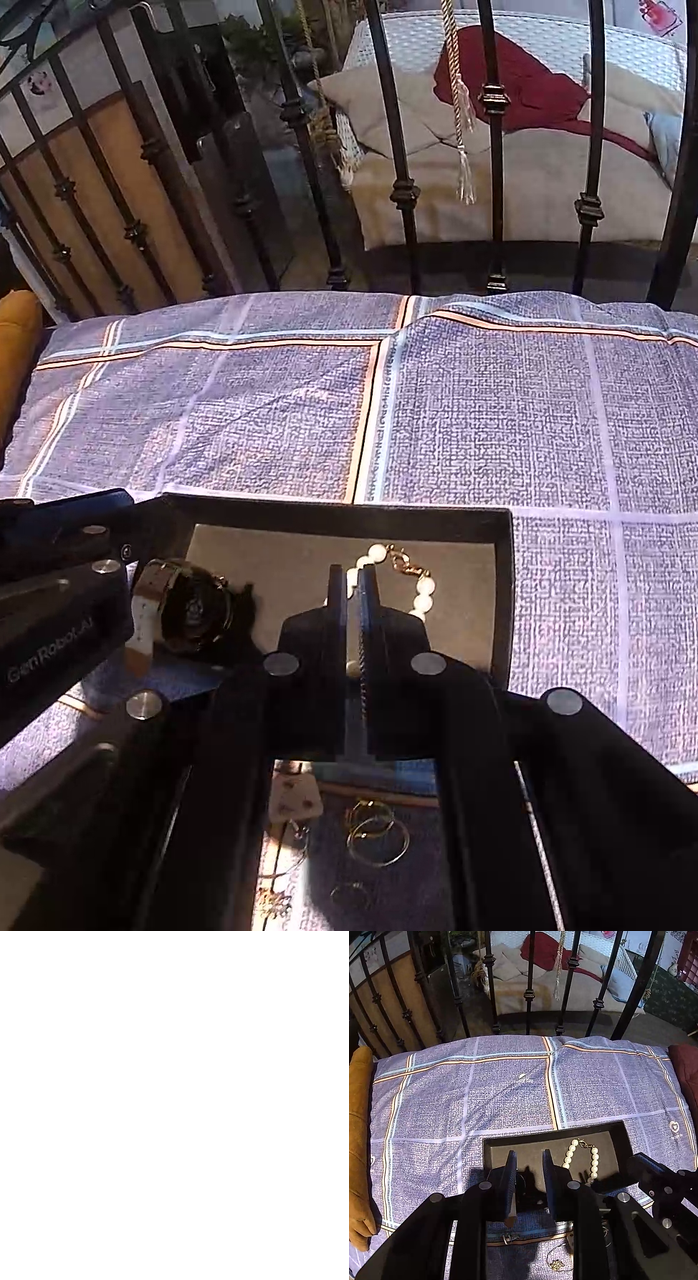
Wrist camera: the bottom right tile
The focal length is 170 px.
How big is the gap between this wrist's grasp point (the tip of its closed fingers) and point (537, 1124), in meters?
0.124

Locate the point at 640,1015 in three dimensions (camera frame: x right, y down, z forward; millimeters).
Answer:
(1379, -1103, 1393)

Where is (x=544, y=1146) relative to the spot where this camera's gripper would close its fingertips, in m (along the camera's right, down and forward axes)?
(0.026, 0.020, 0.104)

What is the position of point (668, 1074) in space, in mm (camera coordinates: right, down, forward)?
(368, -86, 294)

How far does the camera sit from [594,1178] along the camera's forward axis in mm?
209

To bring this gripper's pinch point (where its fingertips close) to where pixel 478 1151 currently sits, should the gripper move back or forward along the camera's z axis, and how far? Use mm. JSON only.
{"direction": "forward", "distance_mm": 97}

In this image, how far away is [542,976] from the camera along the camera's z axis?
882mm

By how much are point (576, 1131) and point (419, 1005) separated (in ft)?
2.065

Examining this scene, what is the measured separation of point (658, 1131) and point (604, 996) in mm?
973

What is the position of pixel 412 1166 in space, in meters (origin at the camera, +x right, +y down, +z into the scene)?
(-0.179, 0.096, 0.206)

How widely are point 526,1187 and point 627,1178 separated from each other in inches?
6.07

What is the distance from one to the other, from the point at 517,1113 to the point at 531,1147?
5.7cm

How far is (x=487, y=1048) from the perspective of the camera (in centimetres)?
32.6

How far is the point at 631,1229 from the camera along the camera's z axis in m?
0.041

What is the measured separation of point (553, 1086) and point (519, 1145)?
119mm

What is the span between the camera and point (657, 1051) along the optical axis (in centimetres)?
34.1

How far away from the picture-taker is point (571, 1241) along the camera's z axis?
16.3cm

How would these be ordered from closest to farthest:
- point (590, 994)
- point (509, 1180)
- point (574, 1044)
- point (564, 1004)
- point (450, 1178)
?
point (509, 1180) < point (450, 1178) < point (574, 1044) < point (564, 1004) < point (590, 994)

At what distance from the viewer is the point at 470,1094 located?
0.265 metres

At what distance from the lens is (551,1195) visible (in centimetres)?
7.7

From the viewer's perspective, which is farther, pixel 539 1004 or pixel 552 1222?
pixel 539 1004

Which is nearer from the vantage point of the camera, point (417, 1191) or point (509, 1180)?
point (509, 1180)

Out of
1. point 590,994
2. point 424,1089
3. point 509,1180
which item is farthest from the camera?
point 590,994

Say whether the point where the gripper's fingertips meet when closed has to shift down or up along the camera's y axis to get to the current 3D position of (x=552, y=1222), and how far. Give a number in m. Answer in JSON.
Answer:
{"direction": "down", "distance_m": 0.117}

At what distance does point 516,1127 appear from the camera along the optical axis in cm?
24.6

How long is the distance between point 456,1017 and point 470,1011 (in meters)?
0.210
